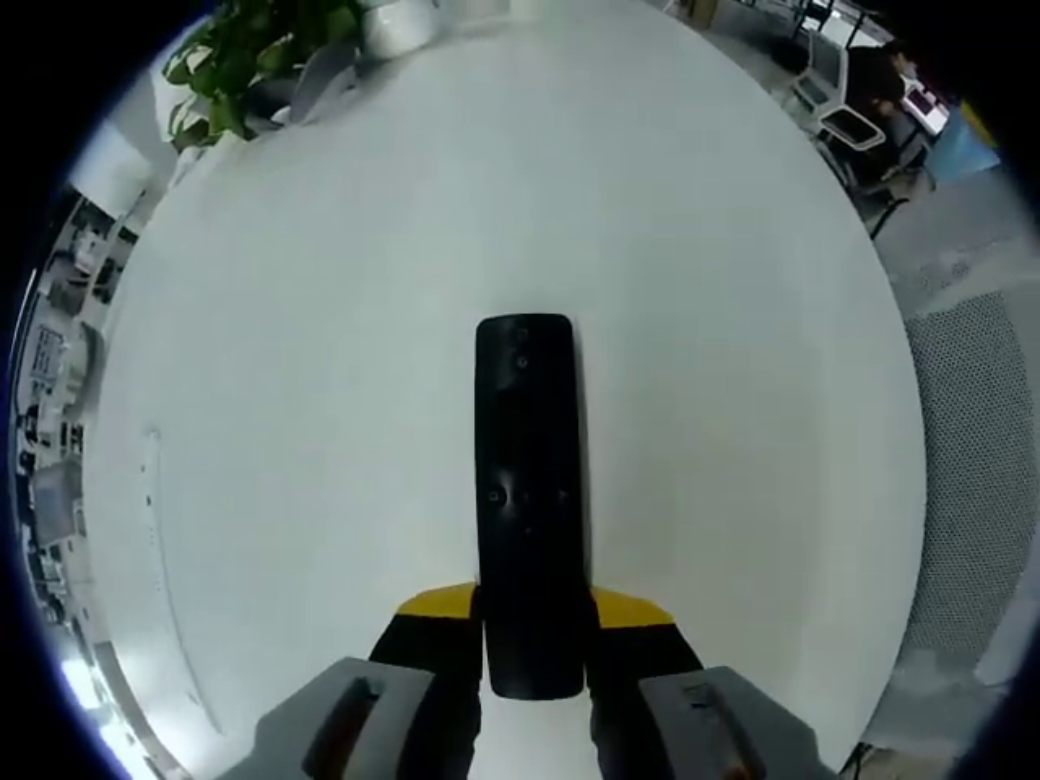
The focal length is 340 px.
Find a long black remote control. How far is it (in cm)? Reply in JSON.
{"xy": [537, 602], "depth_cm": 10.1}
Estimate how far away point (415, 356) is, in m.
0.144
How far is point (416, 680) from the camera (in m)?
0.053
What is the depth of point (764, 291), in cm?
14.1
